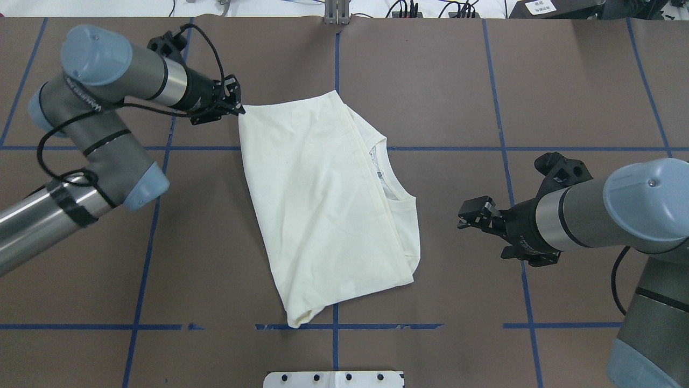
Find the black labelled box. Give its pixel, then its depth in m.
(525, 9), 1.114 m
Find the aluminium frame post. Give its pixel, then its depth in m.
(336, 12), 0.995 m
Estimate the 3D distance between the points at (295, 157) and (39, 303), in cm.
60.0
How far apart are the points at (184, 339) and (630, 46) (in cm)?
132.1
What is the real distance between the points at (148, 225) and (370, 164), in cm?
51.0
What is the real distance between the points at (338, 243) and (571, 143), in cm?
61.5
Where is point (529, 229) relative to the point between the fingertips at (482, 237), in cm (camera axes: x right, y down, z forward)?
0.2, -2.9, -16.1
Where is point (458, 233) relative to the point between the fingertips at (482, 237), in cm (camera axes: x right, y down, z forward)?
1.4, 1.1, 18.6
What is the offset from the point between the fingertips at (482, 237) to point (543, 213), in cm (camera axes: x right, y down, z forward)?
0.5, -5.1, -18.8
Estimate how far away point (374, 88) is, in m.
0.965
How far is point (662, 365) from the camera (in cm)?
37.3
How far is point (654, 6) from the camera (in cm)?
111.5
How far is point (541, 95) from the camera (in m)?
0.960
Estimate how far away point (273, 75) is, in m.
0.974
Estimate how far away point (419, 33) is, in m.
1.023
